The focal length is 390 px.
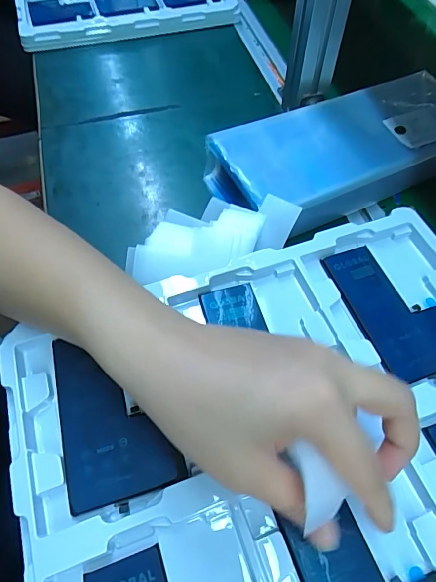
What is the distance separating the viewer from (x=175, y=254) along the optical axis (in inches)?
13.88

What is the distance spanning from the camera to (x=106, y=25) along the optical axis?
1.890 ft

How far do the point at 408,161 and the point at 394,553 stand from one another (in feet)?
1.161

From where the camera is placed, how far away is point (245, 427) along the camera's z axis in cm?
15.8

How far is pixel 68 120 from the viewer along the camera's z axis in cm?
49.2

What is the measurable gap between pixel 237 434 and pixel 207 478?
0.069 meters

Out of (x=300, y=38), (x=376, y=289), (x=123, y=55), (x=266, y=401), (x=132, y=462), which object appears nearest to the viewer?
(x=266, y=401)

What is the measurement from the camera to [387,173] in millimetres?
394

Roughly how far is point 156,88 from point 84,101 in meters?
0.093

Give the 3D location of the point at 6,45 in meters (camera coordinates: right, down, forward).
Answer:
(-0.442, -0.512, 0.868)

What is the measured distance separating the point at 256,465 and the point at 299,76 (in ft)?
1.475

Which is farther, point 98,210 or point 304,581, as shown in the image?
point 98,210

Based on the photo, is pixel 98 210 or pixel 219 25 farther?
pixel 219 25

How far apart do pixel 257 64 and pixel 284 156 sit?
25.8 centimetres

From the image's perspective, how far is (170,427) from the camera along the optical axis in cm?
16.9

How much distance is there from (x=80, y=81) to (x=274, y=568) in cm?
58.0

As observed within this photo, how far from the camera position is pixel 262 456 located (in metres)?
0.161

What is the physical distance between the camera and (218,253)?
13.50 inches

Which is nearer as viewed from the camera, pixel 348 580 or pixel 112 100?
pixel 348 580

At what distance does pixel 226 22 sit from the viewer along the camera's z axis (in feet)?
2.007

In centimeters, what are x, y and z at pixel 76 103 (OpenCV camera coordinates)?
(-17.5, -23.1, 50.8)

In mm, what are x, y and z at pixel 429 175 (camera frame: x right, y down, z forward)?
(236, -127, 433)

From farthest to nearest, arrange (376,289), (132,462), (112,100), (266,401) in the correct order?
(112,100)
(376,289)
(132,462)
(266,401)
